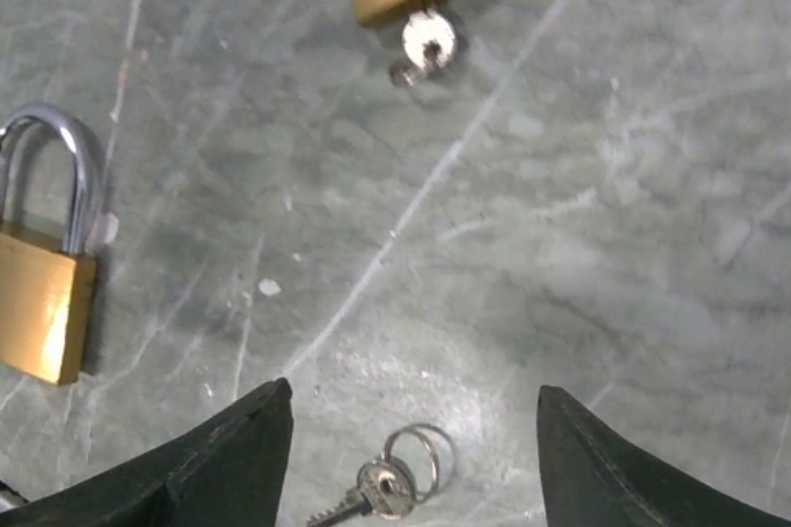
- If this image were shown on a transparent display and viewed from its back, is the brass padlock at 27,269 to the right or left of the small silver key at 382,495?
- right
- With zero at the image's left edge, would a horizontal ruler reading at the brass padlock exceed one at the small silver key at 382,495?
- no
